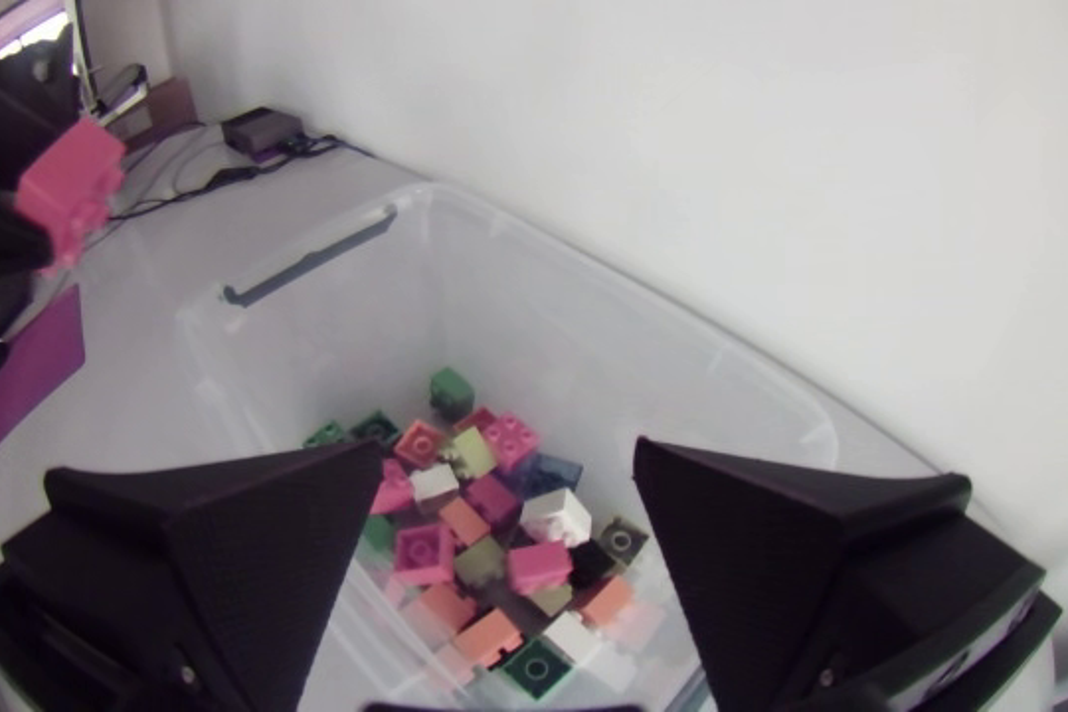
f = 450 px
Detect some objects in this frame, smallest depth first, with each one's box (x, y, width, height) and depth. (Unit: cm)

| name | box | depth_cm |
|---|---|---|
| dark green toy brick | [500, 639, 72, 61] | 21.0 |
| white toy brick | [542, 611, 61, 56] | 21.8 |
| orange toy brick | [578, 578, 55, 49] | 23.2 |
| white toy brick | [520, 489, 71, 59] | 24.9 |
| white toy brick | [409, 463, 50, 39] | 28.7 |
| clear plastic bin | [180, 184, 659, 526] | 28.7 |
| dark green toy brick | [303, 419, 45, 28] | 29.2 |
| dark green toy brick | [350, 409, 51, 40] | 32.6 |
| dark green toy brick | [429, 368, 46, 55] | 34.1 |

